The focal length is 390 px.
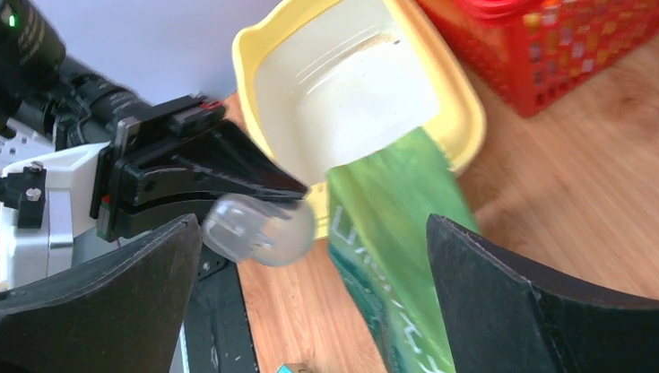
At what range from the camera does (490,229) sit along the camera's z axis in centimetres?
45.5

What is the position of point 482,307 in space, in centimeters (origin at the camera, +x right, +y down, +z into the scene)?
(4.0, 3.1, 10.2)

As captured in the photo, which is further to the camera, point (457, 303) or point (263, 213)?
point (263, 213)

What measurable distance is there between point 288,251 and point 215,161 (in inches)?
3.20

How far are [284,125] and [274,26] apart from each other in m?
0.154

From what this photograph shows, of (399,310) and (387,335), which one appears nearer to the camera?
(399,310)

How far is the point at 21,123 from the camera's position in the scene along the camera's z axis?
23.3cm

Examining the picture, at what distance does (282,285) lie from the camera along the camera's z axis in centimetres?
55.8

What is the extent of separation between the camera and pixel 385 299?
1.089 ft

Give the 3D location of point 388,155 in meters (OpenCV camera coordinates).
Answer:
(0.051, -0.027, 0.338)

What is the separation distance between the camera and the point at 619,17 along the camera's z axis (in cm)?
37.1

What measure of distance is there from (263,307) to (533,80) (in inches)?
17.67

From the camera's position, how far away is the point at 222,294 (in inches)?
23.56

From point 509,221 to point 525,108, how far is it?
132 millimetres

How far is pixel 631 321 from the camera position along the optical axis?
0.054m

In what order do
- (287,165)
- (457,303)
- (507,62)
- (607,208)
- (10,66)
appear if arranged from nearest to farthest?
1. (457,303)
2. (10,66)
3. (507,62)
4. (607,208)
5. (287,165)

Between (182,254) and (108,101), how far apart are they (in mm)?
155

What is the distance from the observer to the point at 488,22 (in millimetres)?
289

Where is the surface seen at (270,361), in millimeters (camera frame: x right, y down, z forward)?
(-81, 238, 524)

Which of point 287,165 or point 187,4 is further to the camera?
point 187,4

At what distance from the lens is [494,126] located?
497 millimetres

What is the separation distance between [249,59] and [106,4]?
10.77 inches

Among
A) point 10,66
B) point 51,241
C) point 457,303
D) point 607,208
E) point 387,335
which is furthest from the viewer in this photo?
point 607,208
